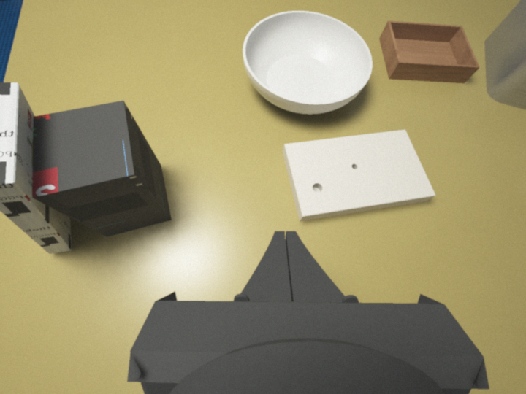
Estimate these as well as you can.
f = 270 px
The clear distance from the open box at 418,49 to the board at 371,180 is 2.9 inches.
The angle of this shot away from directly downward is 23°.
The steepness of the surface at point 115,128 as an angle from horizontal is 0°.
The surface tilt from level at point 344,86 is 36°.
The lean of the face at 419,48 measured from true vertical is 90°.
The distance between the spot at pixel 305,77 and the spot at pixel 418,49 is 5.6 inches.
